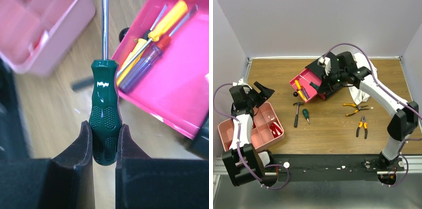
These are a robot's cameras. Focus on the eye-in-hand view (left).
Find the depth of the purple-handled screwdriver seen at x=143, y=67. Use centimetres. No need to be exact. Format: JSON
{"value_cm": 24}

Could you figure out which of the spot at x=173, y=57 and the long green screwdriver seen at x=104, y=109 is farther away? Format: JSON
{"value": "spot at x=173, y=57"}

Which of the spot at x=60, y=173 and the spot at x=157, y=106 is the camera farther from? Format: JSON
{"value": "spot at x=157, y=106"}

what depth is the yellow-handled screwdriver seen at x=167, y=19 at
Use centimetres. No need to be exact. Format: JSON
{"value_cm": 24}

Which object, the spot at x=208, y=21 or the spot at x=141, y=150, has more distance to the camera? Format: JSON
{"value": "spot at x=208, y=21"}

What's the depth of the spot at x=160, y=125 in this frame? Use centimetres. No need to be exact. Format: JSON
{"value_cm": 34}

